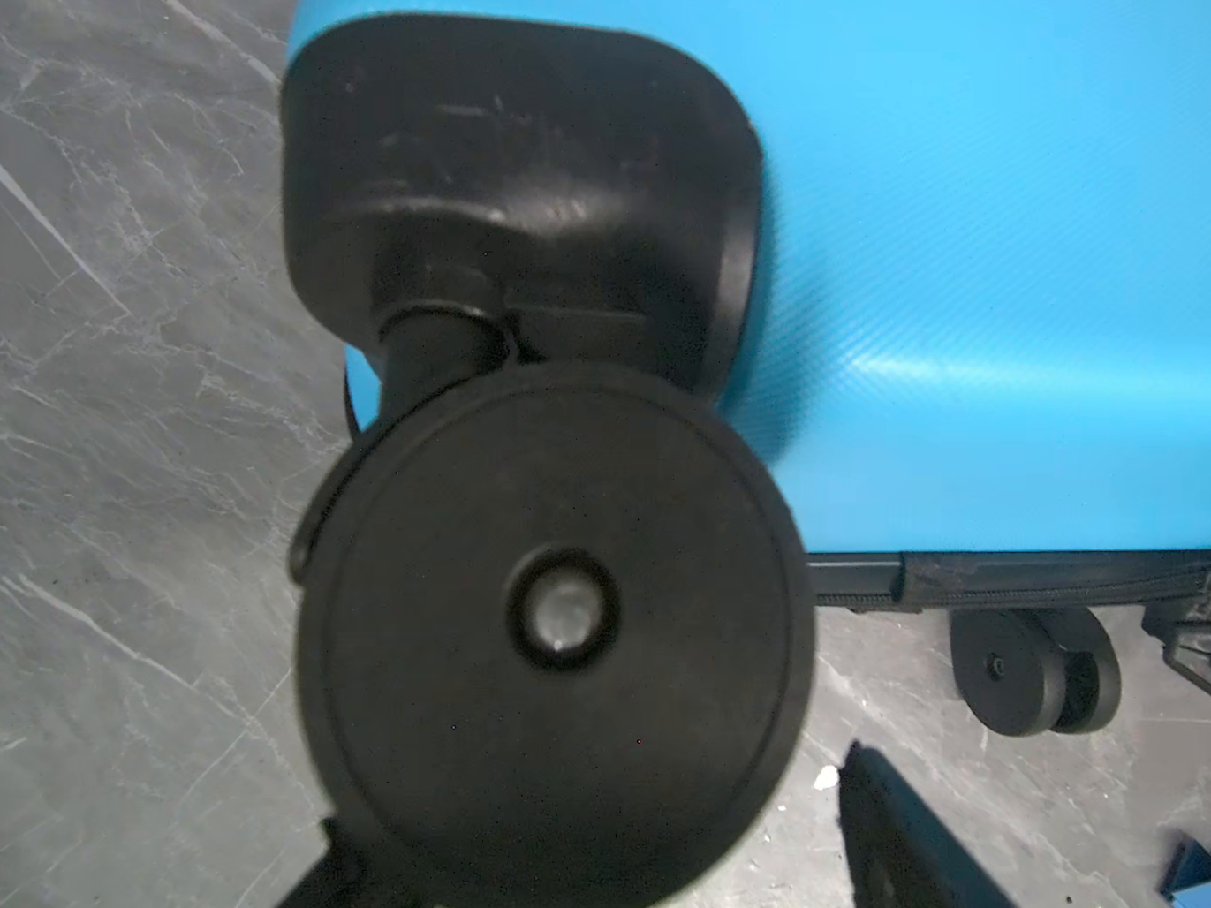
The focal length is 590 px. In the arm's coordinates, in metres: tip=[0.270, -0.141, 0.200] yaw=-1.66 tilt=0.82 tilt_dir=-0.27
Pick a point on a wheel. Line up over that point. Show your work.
Wheel: at (1007, 659)
Going straight down, the gripper lands at: (569, 713)
Gap right in the picture ~ 0.200 m
Gap up in the picture ~ 0.019 m
Picture right, in the arm's axes = (cos(yaw), sin(yaw)) = (cos(-1.66), sin(-1.66)) = (-0.089, -0.996)
Picture up, in the arm's axes = (-sin(yaw), cos(yaw)) = (0.996, -0.089)
Move = gap right * picture right + gap up * picture up = 0.200 * (-0.089, -0.996) + 0.019 * (0.996, -0.089) = (0.001, -0.201) m
Target = tip + move = (0.270, -0.141) + (0.001, -0.201) = (0.271, -0.342) m
Distance to move = sqrt(0.001**2 + (-0.201)**2) = 0.201 m
Already lined up (within 0.02 m)? 0.201 >= 0.02, so no
